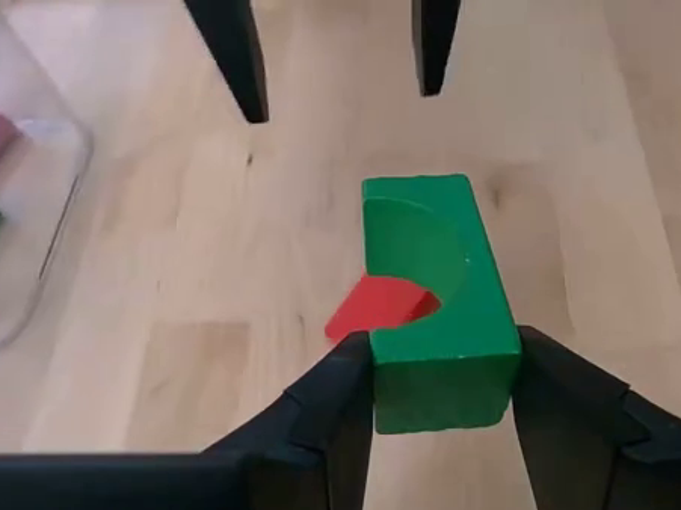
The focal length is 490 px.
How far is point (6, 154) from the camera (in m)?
0.28
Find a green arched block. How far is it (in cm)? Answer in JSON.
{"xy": [447, 356], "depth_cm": 9.4}
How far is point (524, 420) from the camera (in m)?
0.09
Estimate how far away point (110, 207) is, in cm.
26.0
